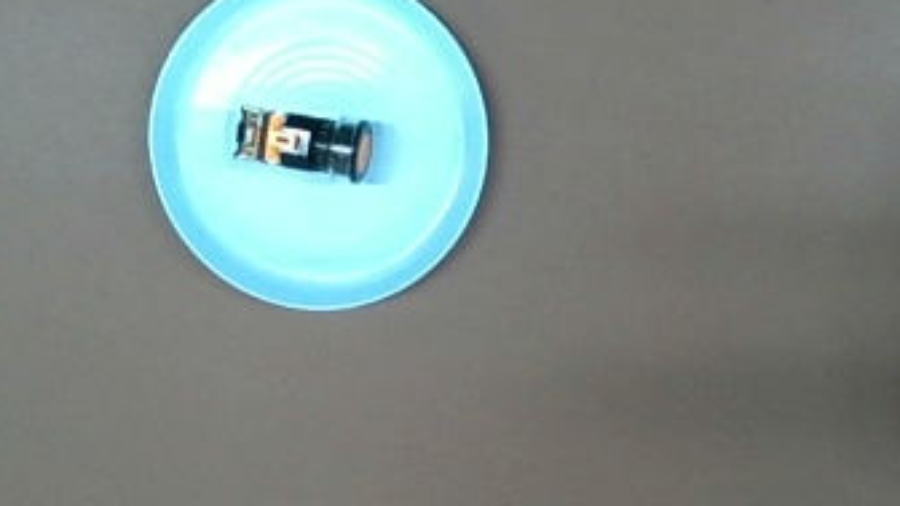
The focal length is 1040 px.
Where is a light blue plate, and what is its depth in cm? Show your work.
Position in the image: (309, 41)
Edges: (148, 139), (486, 139)
Span in pixels = 486 - 148 = 338 px
Real span ≈ 18.6 cm
Depth = focal length * real span / span in pixels = 1040 * 18.6 / 338 = 57.2 cm
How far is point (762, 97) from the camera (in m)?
0.579
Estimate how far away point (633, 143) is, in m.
0.584
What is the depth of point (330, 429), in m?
0.610
